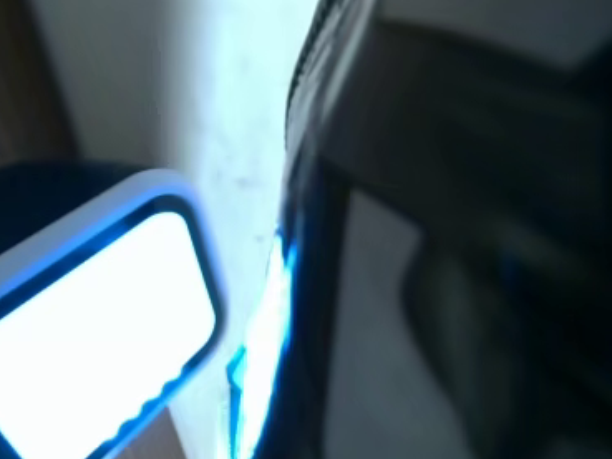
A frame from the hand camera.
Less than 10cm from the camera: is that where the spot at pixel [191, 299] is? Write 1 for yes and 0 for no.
0
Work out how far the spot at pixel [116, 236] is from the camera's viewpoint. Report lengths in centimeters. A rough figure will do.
Roughly 16cm
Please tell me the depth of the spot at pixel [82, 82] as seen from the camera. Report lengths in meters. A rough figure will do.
Roughly 0.24m
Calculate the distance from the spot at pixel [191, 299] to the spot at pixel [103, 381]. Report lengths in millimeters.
Roughly 39mm
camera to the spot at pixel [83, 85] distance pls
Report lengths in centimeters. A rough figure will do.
Roughly 24cm
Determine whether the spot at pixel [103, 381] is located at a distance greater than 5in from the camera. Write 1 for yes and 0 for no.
1
